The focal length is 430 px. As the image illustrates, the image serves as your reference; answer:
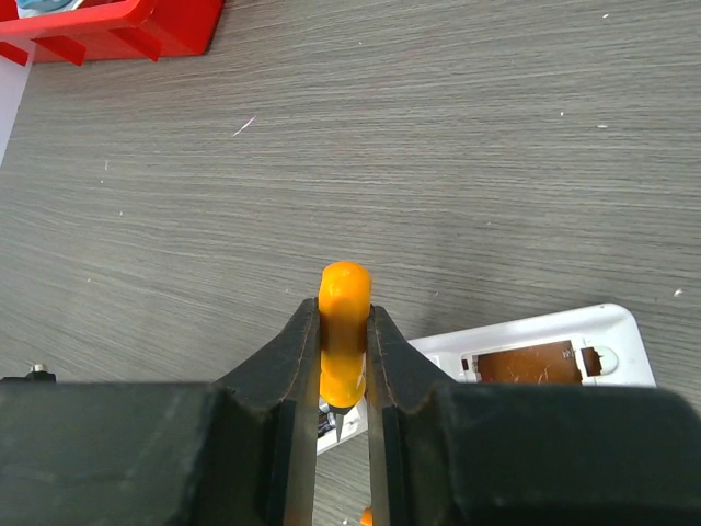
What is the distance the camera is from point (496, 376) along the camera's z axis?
0.21 m

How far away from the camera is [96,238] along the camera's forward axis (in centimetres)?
41.6

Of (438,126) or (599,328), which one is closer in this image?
(599,328)

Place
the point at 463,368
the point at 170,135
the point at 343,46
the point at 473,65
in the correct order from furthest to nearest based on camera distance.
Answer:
the point at 170,135 → the point at 343,46 → the point at 473,65 → the point at 463,368

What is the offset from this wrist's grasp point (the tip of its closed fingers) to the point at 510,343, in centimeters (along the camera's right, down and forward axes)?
(7.9, 2.1, 5.6)

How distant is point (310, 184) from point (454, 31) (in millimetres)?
136

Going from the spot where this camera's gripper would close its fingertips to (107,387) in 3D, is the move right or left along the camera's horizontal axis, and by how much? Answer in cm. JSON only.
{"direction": "left", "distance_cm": 1.7}

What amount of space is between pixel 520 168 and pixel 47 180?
1.665 feet

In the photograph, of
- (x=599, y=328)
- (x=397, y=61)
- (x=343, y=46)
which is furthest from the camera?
(x=343, y=46)

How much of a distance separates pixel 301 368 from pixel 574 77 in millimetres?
230

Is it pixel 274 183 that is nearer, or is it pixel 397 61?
pixel 397 61

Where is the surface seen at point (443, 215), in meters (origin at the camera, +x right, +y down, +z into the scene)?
(0.053, -0.028, 0.253)

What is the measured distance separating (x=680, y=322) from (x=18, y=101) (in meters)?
0.73

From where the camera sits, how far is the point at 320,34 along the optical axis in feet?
1.07

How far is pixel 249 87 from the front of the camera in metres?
0.35

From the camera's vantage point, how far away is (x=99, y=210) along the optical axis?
42.3 centimetres

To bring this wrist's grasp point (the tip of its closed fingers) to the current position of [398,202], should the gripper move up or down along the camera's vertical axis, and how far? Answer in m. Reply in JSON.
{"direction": "up", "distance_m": 0.056}

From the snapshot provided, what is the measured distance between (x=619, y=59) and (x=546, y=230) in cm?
9.8

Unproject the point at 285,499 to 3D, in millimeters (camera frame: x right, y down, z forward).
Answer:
(-11, 38, 69)

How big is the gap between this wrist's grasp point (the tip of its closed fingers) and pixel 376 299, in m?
0.12

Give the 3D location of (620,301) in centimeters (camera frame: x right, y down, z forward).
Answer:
(12.7, 1.9, 20.2)

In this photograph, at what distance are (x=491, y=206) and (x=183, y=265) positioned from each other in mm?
245

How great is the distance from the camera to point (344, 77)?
30.7 centimetres

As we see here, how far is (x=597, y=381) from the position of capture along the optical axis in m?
0.18

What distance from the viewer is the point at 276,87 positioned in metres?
0.34

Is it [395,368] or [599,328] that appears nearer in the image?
[395,368]

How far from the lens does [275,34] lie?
1.146 feet
